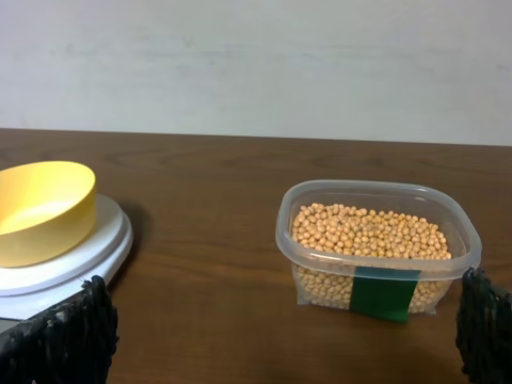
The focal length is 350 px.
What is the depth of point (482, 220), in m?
0.400
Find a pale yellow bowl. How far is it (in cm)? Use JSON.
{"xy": [18, 217], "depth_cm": 33.5}
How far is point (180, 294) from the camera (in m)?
0.321
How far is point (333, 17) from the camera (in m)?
0.503
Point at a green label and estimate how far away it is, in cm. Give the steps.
Location: (381, 293)
Edge pixels: (353, 287), (411, 297)
Apparent size = √((411 − 353)² + (297 − 287)²) = 59 px
True size ≈ 4.5 cm
Depth = focal length × true size / apparent size = 350 × 4.5 / 59 = 26.7 cm
